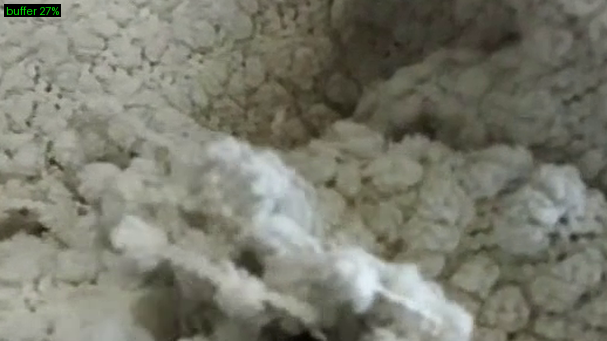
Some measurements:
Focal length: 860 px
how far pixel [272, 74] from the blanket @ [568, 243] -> 9.8cm
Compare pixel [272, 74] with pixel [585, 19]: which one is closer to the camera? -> pixel [585, 19]
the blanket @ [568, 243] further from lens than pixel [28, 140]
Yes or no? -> no
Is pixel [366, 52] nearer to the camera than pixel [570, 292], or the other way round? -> pixel [570, 292]
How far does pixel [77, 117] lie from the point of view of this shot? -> 23.9cm
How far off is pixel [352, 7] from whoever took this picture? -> 23.2cm
